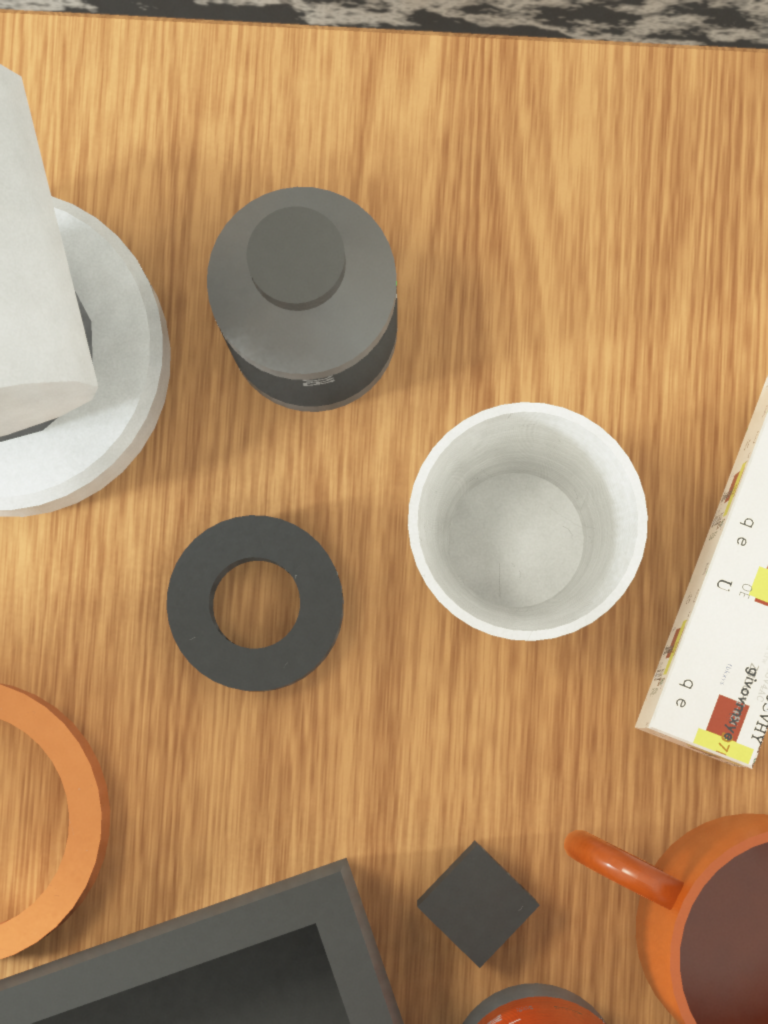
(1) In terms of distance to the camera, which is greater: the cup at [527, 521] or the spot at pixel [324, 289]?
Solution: the cup at [527, 521]
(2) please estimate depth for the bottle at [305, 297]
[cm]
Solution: 70.5 cm
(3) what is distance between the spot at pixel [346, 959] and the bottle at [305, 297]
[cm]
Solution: 21.3 cm
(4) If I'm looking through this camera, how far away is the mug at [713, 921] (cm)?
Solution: 81.4 cm
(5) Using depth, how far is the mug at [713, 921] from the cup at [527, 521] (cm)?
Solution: 15.5 cm
